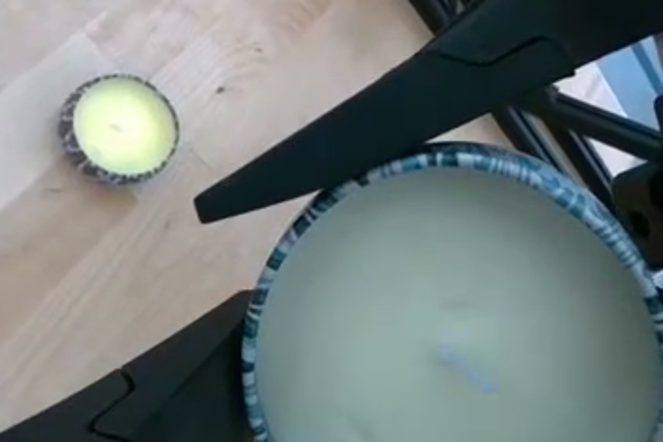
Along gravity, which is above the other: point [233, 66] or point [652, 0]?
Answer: Point [652, 0]
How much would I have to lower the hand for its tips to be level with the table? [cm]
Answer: 30.5cm
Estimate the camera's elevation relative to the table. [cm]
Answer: 38.8cm
